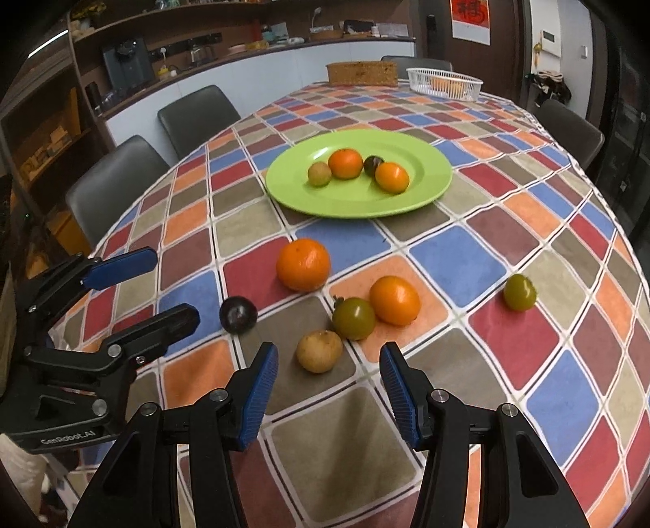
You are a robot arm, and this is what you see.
The vector from the orange oval fruit located at (x=391, y=176) to the tan round fruit located at (x=319, y=351) has a length of 18.3 centimeters.
The camera sees the lime-green plate located at (x=360, y=197) at a depth of 24.9 centimeters.
The photo places the tan round fruit located at (x=319, y=351) at a depth of 13.9 centimeters.
Of the small orange located at (x=303, y=265) and the orange oval fruit located at (x=391, y=176), the one farther from the camera is the orange oval fruit.
To grasp the small orange located at (x=303, y=265), the gripper must open about 3.8 centimeters.
To fit around the tan round fruit located at (x=319, y=351), the fingers should spread 2.4 centimeters.
